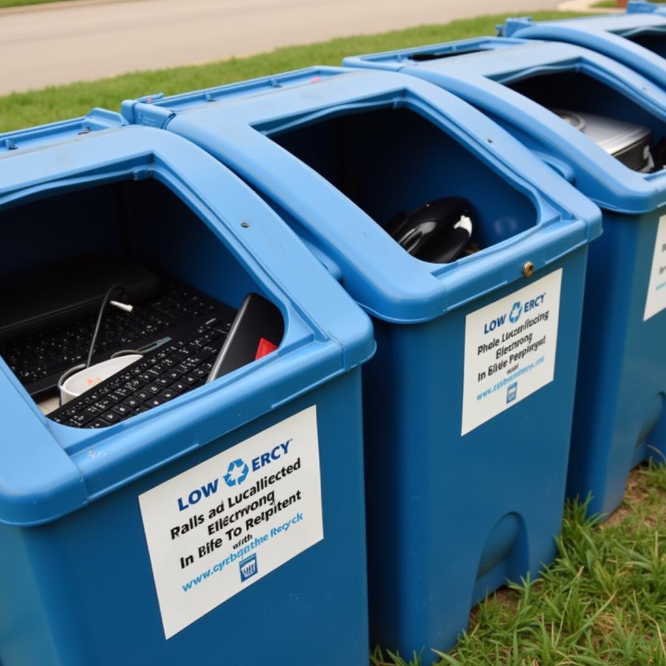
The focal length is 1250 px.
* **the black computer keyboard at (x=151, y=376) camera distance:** 1.68 m
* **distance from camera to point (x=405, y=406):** 1.73 m
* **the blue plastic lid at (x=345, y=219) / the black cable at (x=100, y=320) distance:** 0.39 m
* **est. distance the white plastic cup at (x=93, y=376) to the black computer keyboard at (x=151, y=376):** 0.09 m
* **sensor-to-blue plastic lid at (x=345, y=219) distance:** 1.71 m
